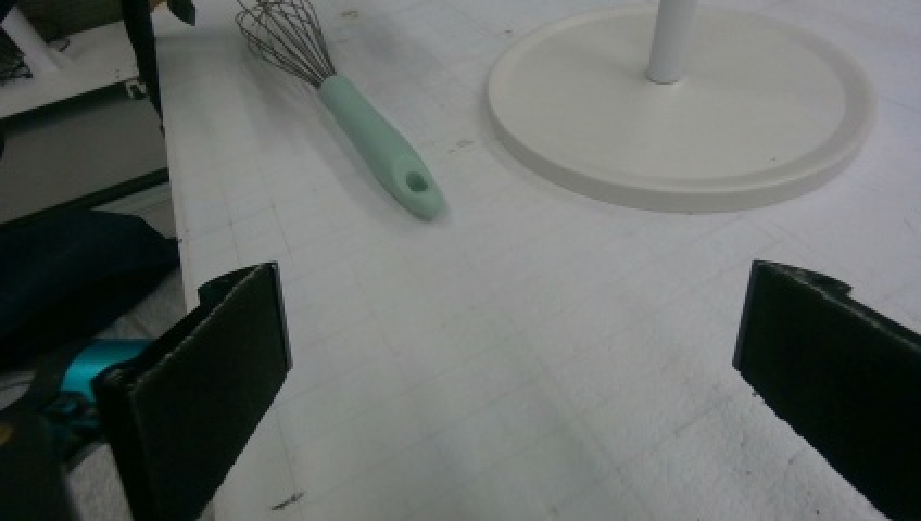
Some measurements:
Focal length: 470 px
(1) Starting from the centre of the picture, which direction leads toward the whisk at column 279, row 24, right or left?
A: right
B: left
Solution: B
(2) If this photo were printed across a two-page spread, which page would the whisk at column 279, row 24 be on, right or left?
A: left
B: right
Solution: A
